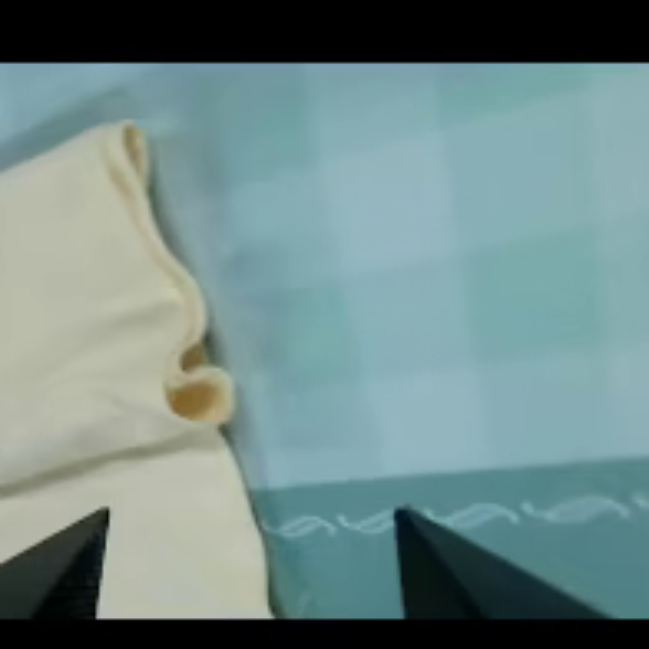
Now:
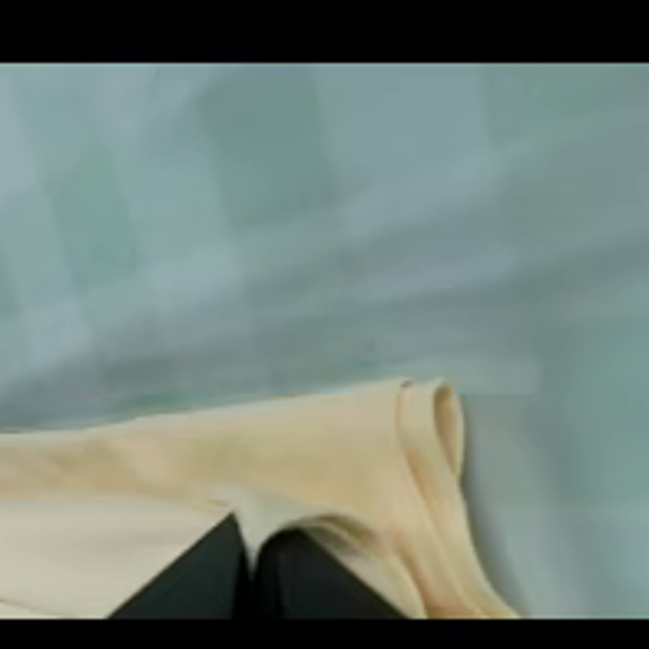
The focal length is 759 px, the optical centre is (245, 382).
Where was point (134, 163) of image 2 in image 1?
out of view
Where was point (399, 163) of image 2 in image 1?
out of view
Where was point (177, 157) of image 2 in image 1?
out of view
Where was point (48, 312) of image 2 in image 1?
out of view
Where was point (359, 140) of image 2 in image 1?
out of view
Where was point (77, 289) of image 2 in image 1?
out of view
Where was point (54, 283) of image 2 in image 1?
out of view
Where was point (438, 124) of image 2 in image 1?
out of view
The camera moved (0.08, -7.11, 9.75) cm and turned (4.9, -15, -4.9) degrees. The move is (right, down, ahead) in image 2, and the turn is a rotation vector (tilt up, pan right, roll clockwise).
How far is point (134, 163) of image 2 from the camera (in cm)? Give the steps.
Same point in image 1: out of view, so can't triangulate
Estimated depth ~ 24.3 cm
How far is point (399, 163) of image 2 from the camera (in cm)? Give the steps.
Same point in image 1: out of view, so can't triangulate
Estimated depth ~ 18.2 cm
